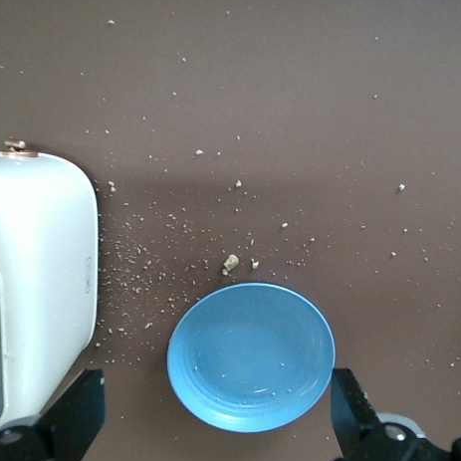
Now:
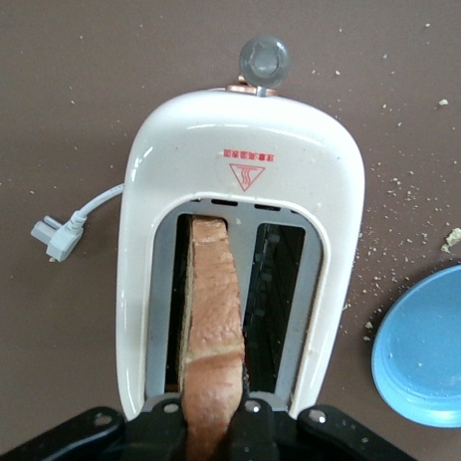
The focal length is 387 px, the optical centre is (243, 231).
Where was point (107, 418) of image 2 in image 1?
on the gripper
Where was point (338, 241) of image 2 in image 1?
[5, 268]
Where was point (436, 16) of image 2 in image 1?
[180, 86]
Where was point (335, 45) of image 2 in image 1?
[101, 111]
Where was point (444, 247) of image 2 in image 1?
[224, 271]
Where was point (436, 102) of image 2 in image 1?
[193, 152]
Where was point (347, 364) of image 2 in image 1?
[160, 377]
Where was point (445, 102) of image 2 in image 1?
[200, 151]
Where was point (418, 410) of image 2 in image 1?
[223, 417]
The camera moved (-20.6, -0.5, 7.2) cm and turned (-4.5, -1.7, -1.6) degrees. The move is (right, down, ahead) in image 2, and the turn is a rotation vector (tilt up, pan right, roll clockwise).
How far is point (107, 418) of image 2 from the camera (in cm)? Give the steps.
Same point in image 1: it moves with the camera, so can't triangulate
Estimated depth ~ 11.0 cm
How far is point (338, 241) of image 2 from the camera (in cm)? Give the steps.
Same point in image 1: (5, 268)
Lens distortion: small
Corrected for the turn = (5, 268) rotated by (4.5, 1.7, 1.6) degrees = (21, 231)
Disparity in x = 21 - 338 = -317 px
Pixels from centre = 21 - 243 = -222 px
Depth = (focal length * move right - pixels from centre * move ahead) / disparity = (387 * (-20.6) - (-222) * 7.2) / (-317) = (-7972.2 - (-1598.4)) / (-317) = -6373.8 / (-317) = 20.1 cm
